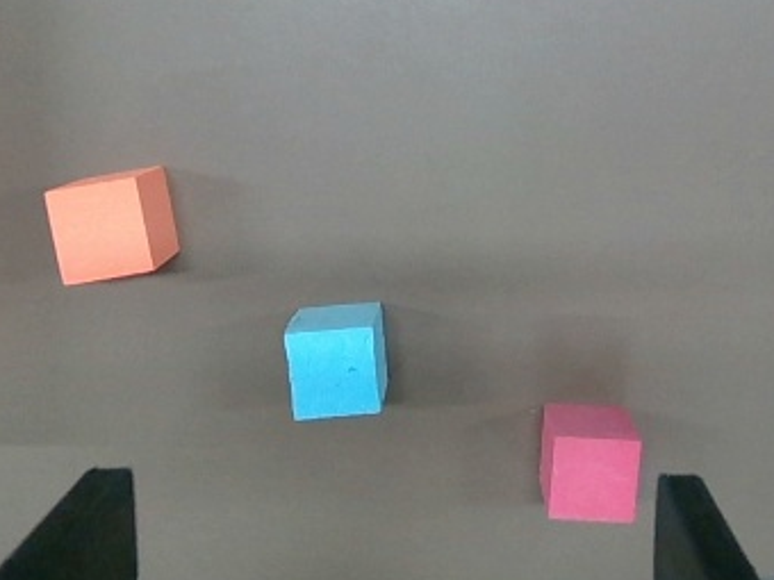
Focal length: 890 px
Question: With x increasing toward the image's left edge, which of the blue block at (335, 342) or the resting block at (588, 440) has the smaller x?
Answer: the resting block

Question: Cropping steadily from the left border, which object starts losing pixels first: the blue block at (335, 342) or the resting block at (588, 440)?
Answer: the blue block

